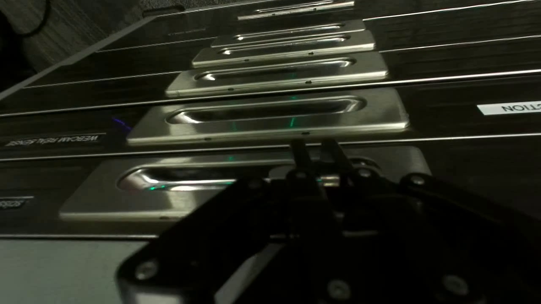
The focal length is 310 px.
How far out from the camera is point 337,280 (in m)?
0.068

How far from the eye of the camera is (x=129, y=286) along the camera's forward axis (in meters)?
0.074

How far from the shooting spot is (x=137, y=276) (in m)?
0.076
